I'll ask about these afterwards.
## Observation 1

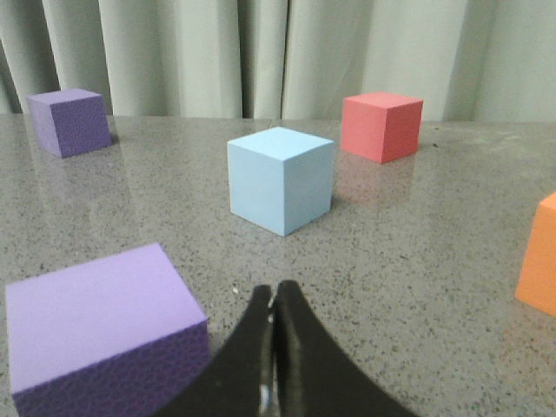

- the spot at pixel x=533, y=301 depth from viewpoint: 9.7 in
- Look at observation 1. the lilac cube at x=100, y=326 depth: 5.8 in
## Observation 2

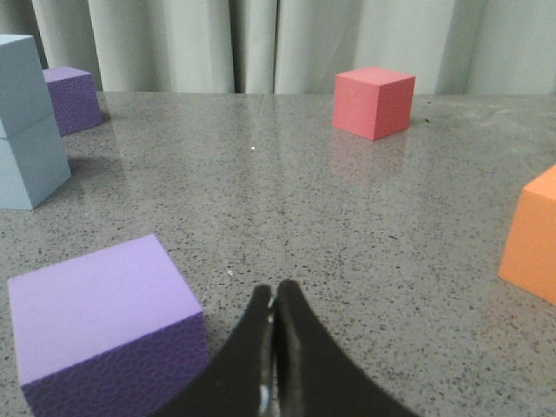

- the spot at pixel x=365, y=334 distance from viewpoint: 8.9 in
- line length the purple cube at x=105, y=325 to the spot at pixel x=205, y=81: 20.5 in
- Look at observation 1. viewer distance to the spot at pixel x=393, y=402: 2.6 in
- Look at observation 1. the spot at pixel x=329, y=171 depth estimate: 13.5 in
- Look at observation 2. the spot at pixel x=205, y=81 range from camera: 24.6 in
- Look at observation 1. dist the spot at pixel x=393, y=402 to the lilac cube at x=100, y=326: 4.5 in
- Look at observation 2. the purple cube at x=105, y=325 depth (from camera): 6.0 in
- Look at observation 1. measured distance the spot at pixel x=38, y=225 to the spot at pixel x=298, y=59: 15.5 in
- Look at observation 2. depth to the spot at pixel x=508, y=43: 23.2 in
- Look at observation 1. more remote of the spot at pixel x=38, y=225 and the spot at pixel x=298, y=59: the spot at pixel x=298, y=59
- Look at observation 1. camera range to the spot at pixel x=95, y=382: 5.4 in
